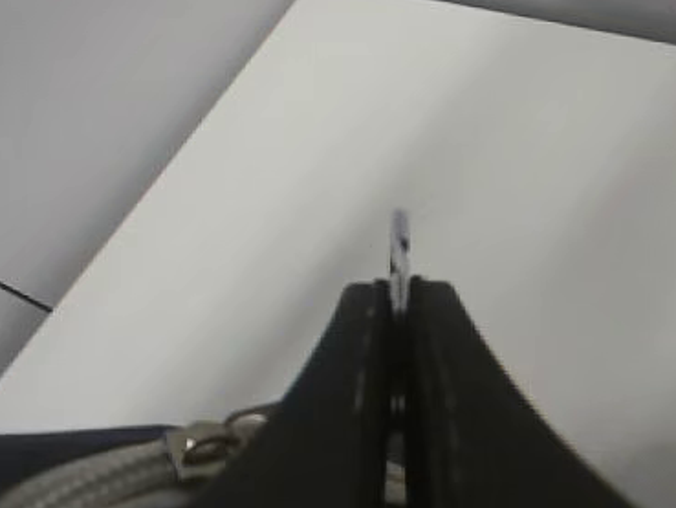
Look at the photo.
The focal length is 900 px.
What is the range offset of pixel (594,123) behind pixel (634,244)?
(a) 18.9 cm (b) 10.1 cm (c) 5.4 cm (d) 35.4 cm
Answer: c
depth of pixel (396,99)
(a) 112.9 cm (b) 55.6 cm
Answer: b
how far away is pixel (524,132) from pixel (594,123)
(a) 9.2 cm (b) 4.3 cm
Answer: b
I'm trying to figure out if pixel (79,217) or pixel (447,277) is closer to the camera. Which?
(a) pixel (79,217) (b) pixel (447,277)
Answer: b
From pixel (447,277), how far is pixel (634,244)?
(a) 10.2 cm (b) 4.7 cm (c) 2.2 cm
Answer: a
